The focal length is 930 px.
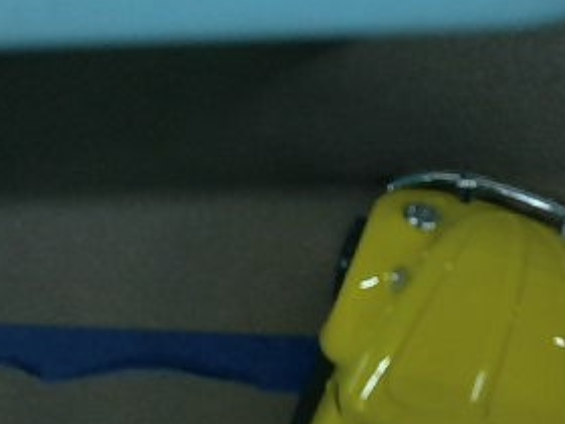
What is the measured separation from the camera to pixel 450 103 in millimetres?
156

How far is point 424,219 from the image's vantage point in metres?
0.141

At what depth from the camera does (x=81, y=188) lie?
162mm

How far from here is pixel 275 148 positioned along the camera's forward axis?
159 millimetres

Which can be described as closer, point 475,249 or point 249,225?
point 475,249

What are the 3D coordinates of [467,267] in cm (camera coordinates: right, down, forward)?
(2.7, 0.8, 13.7)

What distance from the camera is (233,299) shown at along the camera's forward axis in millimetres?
163

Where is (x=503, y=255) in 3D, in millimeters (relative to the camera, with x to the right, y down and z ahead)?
(33, 6, 138)

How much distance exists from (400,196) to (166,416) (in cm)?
5.8

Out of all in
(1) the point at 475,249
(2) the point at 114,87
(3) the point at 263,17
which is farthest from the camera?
(2) the point at 114,87

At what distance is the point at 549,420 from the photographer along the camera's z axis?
0.133 meters

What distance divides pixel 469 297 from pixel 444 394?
0.046 feet

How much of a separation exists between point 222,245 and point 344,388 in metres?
0.036

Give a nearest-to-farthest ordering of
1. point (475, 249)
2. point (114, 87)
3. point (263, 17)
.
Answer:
point (263, 17) → point (475, 249) → point (114, 87)

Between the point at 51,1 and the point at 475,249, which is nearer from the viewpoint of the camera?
the point at 51,1

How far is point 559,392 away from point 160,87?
80 mm

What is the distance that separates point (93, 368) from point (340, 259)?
47 mm

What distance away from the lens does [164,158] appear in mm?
160

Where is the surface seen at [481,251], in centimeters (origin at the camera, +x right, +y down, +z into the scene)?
(3.0, 0.6, 13.8)

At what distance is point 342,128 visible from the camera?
157mm

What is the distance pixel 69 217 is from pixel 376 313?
57mm

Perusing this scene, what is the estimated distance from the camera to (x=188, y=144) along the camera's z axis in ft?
0.523

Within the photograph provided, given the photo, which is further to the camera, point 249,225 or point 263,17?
point 249,225
